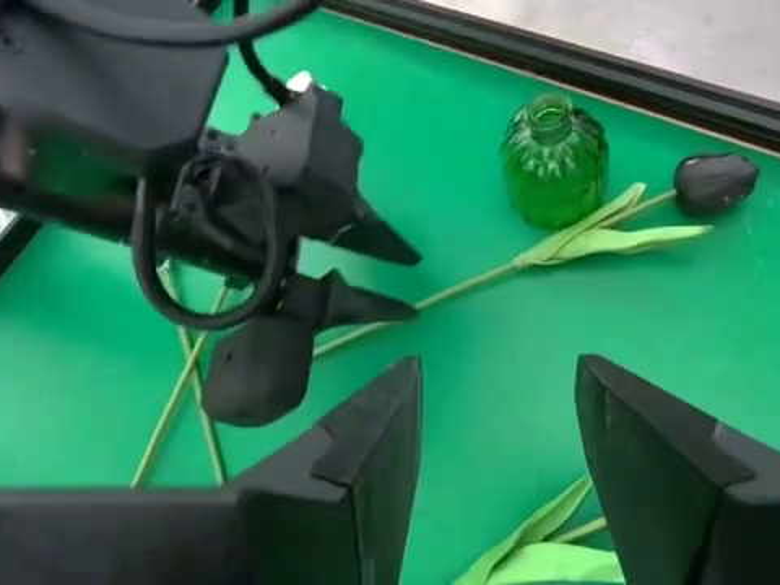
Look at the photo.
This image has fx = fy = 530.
the green vase at x=553, y=158 lateral offset relative to the gripper (m; count left as positive):
-0.047
depth reading for the black tulip at x=715, y=179 (m):
0.306
fingertip-to-black tulip at x=715, y=179 lateral offset (m; positive means left):
-0.142
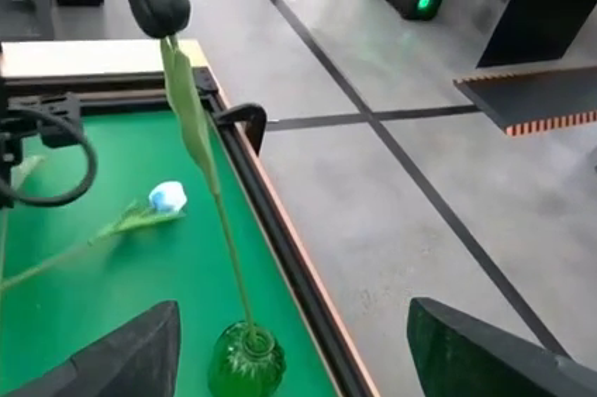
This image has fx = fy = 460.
the green vase at x=245, y=366 lateral offset relative to the gripper (m; use signs: + is left):
0.009
depth reading for the green vase at x=245, y=366 (m):
0.382
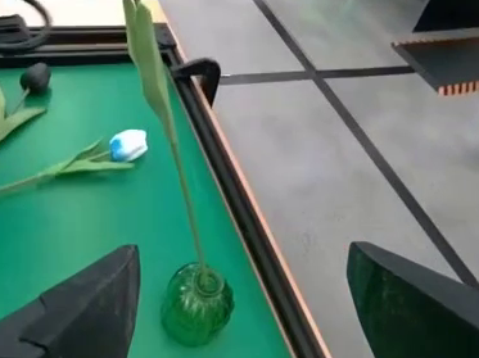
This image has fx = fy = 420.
the green vase at x=198, y=306 lateral offset relative to the gripper (m; use signs: + is left):
0.010
depth reading for the black-headed tulip at x=161, y=107 (m):
0.293
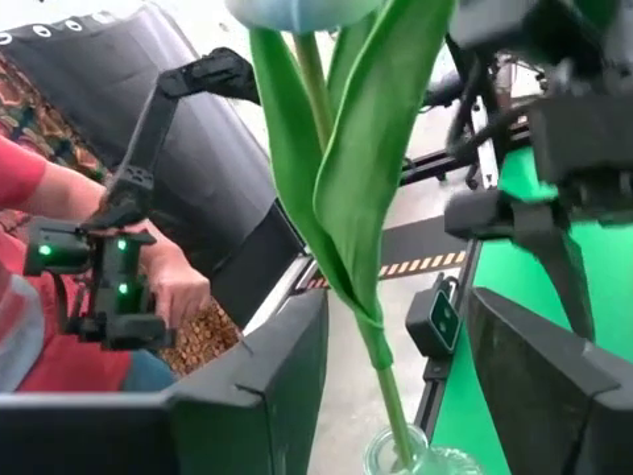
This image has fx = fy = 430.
the upright tulip at x=332, y=172 lateral offset relative to the gripper (m; positive means left):
0.016
depth reading for the upright tulip at x=332, y=172 (m):
0.086
